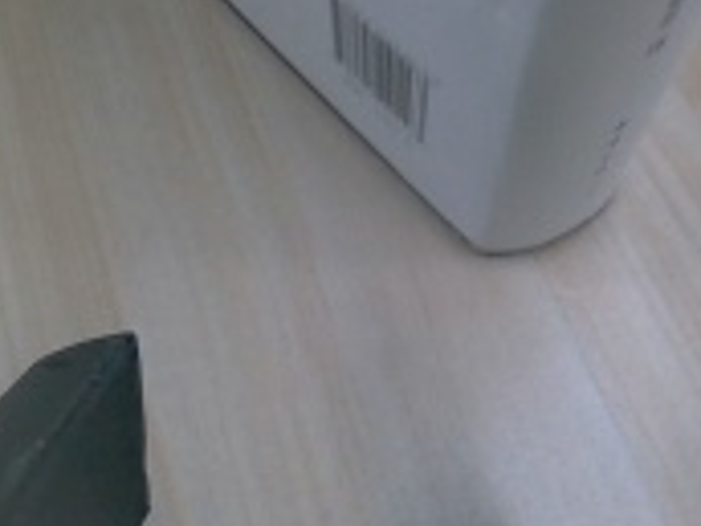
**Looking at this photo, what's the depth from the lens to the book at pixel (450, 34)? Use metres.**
0.137 metres.

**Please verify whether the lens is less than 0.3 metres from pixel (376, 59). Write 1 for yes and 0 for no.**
1

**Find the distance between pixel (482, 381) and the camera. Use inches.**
6.7 inches.

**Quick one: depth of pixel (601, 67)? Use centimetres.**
12.9 centimetres.

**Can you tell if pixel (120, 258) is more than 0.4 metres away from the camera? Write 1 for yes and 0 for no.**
0

